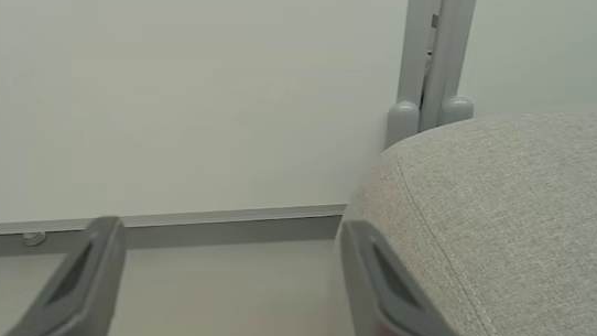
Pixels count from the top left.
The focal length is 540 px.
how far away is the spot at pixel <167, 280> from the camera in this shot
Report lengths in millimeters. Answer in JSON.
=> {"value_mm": 793}
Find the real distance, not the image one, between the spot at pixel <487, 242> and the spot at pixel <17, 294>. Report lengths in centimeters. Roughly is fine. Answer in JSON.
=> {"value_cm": 70}
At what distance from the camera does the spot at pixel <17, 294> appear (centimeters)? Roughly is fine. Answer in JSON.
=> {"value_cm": 76}
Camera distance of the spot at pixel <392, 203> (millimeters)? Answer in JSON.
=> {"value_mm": 409}
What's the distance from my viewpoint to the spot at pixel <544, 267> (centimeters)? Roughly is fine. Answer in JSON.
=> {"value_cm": 30}
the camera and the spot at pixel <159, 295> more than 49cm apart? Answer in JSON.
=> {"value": true}
